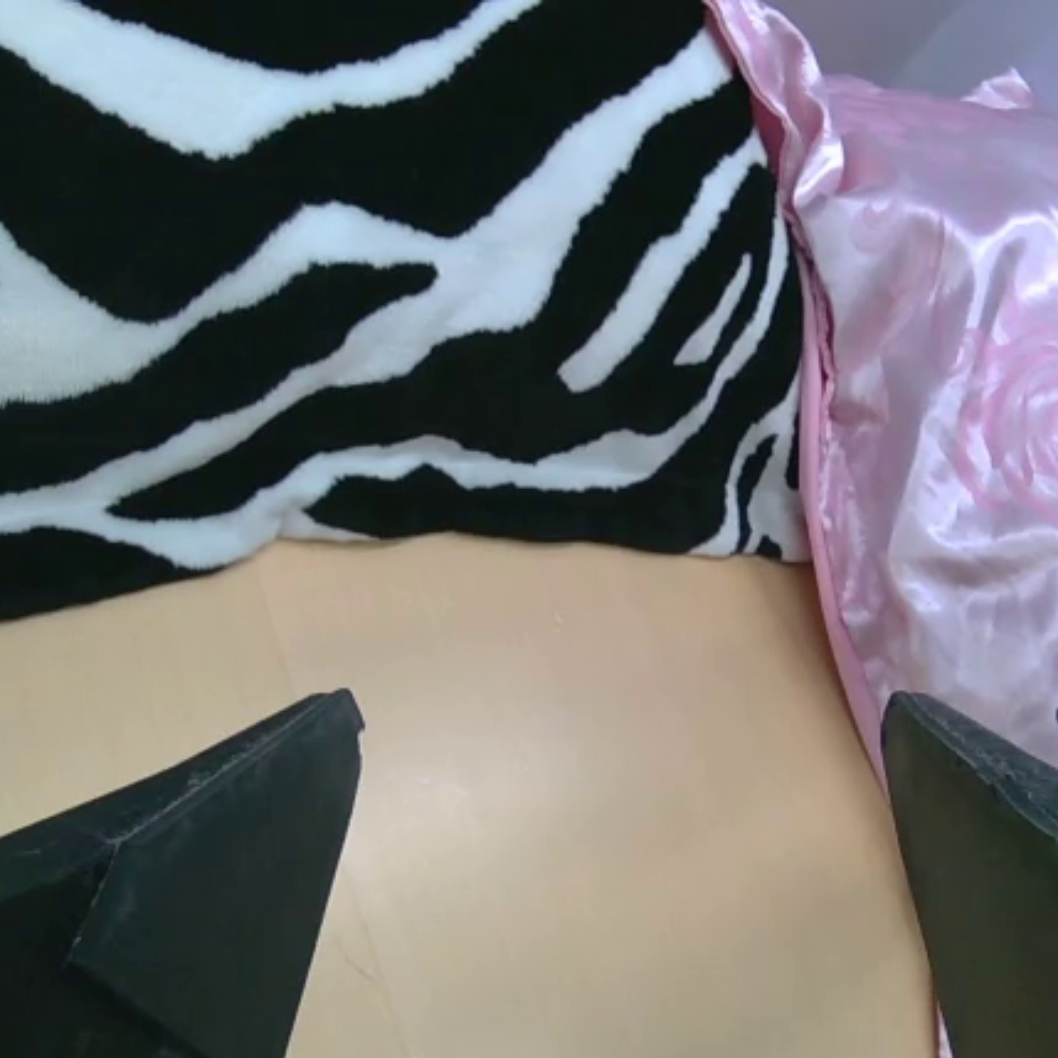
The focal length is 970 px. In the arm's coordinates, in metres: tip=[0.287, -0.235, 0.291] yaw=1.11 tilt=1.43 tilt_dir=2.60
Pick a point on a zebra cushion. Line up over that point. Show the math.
Zebra cushion: pixel (233, 272)
Spot straight below the gripper: (247, 967)
Error right in the image ≈ -0.071 m
Error up in the image ≈ 0.209 m
Image right, in the arm's axes = (cos(yaw), sin(yaw)) = (cos(1.11), sin(1.11)) = (0.445, 0.896)
Image up, in the arm's axes = (-sin(yaw), cos(yaw)) = (-0.896, 0.445)
Move = error right * image right + error up * image up = -0.071 * (0.445, 0.896) + 0.209 * (-0.896, 0.445) = (-0.219, 0.029) m
New position = tip + move = (0.287, -0.235) + (-0.219, 0.029) = (0.068, -0.206) m
Distance to move = sqrt((-0.219)^2 + 0.029^2) = 0.221 m
Already lined up (within 0.02 m)? 0.221 >= 0.02, so no
